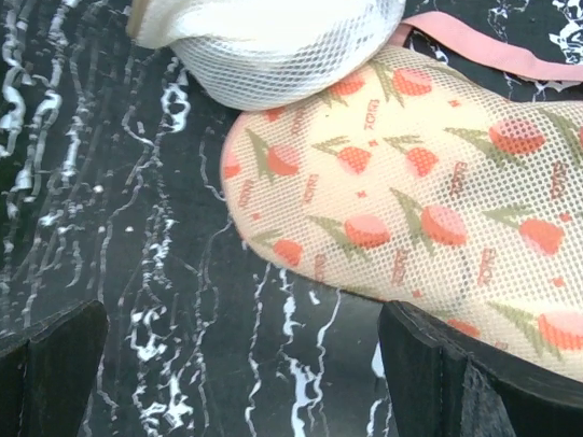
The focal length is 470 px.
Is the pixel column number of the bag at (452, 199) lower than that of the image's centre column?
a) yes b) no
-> b
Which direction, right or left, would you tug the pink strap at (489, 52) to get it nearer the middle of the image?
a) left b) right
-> a
